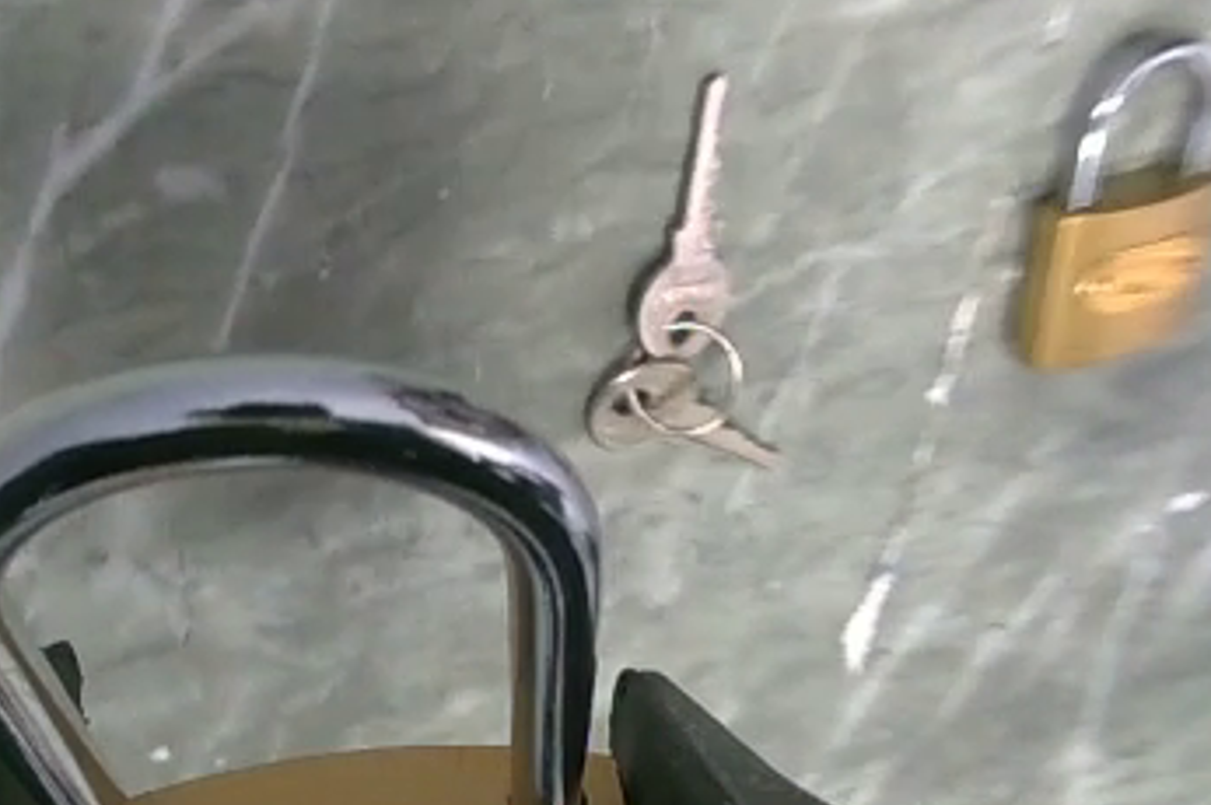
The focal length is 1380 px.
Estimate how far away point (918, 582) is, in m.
0.286
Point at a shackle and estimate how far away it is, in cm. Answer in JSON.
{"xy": [71, 449], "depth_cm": 8.0}
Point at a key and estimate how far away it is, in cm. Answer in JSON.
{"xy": [691, 285], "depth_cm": 21.9}
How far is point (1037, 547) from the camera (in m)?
0.295
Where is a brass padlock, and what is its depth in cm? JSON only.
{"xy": [1121, 239], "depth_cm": 24.0}
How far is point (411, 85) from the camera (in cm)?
18.6
